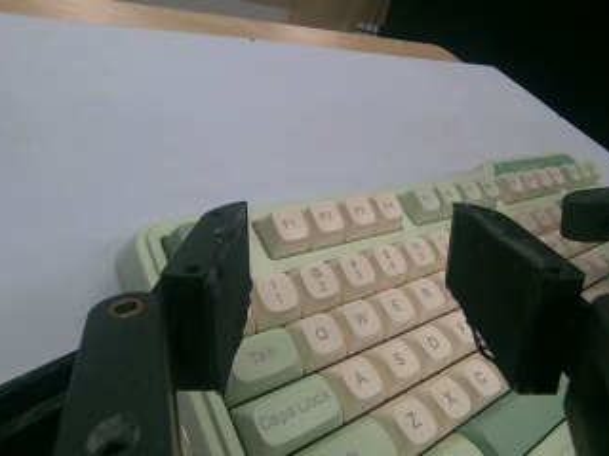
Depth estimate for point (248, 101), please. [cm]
30.1 centimeters
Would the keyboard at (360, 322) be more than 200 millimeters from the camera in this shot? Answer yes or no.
No
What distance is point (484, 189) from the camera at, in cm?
24.1 centimeters
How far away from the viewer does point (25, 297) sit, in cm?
15.1 centimeters
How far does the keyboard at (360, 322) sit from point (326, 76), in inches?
11.2 inches
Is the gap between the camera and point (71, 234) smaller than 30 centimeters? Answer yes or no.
Yes
